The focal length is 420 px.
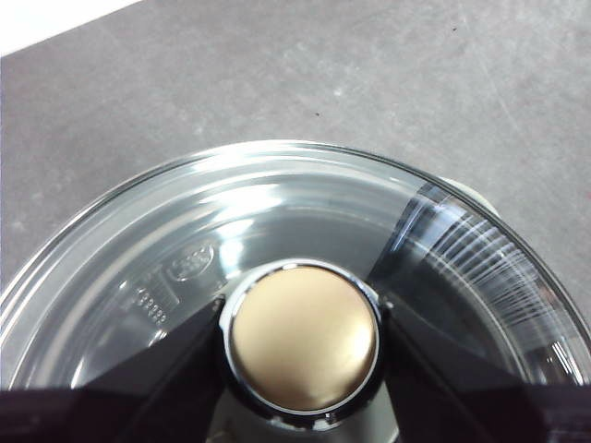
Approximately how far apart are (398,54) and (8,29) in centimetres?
43.4

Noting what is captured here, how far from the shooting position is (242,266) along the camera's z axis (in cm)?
20.3

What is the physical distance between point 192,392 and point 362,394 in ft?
0.12

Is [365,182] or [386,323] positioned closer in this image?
[386,323]

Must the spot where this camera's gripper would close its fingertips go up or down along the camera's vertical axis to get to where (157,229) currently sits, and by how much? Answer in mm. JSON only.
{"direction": "up", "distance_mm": 24}

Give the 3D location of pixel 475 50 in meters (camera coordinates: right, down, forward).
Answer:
(0.200, -0.200, 0.489)

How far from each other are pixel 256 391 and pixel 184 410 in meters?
0.02

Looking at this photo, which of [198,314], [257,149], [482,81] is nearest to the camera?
[198,314]

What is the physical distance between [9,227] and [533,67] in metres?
0.55

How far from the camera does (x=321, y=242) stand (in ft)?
0.67

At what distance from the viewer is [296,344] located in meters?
0.10

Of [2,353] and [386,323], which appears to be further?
[2,353]

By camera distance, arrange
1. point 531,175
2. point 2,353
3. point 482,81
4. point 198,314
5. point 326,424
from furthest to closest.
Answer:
point 482,81 → point 531,175 → point 2,353 → point 198,314 → point 326,424

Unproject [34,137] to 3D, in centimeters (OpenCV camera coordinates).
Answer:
(-26.2, -8.2, 41.1)

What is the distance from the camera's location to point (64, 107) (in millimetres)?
432

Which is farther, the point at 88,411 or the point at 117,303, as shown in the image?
the point at 117,303

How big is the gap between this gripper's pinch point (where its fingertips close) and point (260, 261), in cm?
7.4

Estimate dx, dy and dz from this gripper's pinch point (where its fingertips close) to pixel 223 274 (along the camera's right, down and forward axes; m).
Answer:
(-0.038, -0.002, 0.069)

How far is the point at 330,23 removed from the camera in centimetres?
51.0

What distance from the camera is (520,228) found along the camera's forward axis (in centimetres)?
37.0

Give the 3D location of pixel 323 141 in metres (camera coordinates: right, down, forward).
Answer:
(0.021, -0.080, 0.416)

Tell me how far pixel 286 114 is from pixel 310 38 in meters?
0.12

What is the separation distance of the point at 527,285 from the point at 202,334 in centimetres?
13.5

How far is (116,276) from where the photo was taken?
0.593 feet

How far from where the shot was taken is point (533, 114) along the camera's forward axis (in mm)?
438

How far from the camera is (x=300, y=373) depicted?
3.70 inches

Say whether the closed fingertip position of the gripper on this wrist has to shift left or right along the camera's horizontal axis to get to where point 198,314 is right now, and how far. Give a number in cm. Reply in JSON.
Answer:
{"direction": "left", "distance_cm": 2.8}
